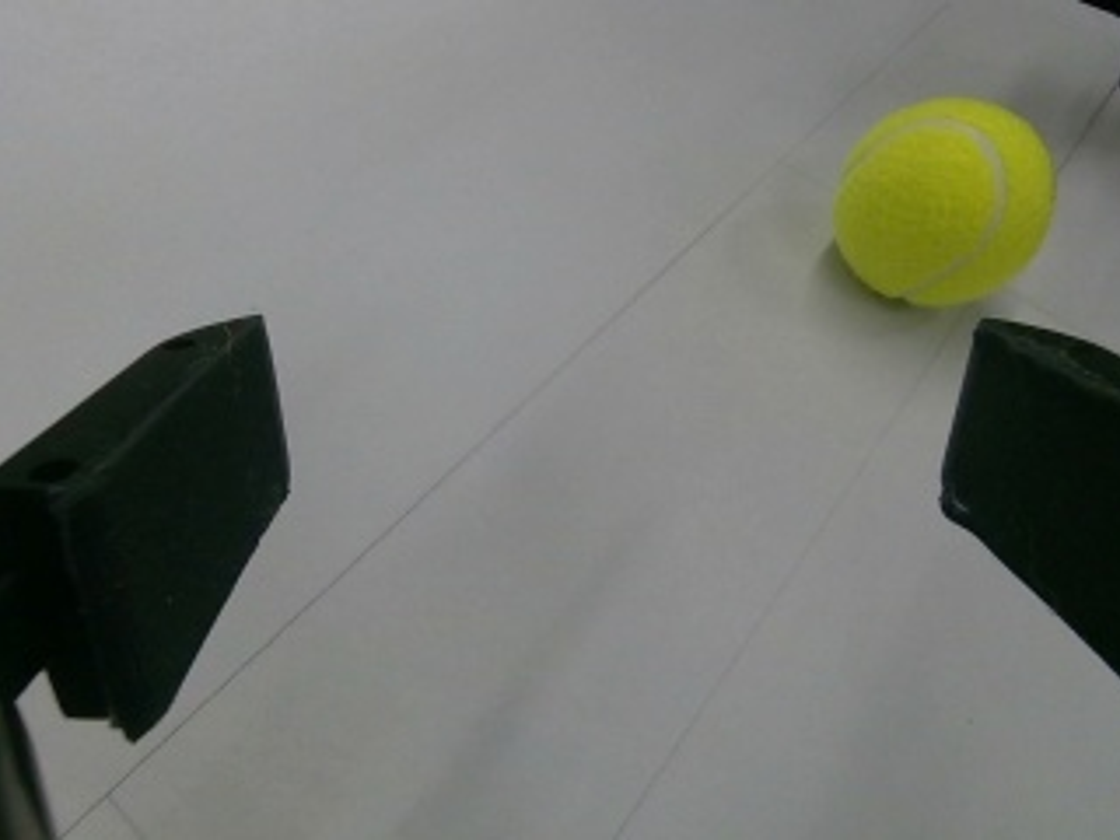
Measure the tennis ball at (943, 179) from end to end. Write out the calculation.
Physical span: about 6.4 cm
Edge pixels: (943, 99), (943, 306)
Apparent span = 306 - 99 = 207 px
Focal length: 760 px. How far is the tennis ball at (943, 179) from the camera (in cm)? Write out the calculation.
Distance = focal length * physical span / apparent span = 760 * 6.4 / 207 = 23.5 cm
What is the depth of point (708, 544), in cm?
21.2
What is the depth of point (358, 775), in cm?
17.0
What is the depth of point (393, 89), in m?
0.309
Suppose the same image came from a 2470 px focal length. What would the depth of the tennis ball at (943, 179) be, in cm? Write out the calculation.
Distance = focal length * physical span / apparent span = 2470 * 6.4 / 207 = 76.4 cm
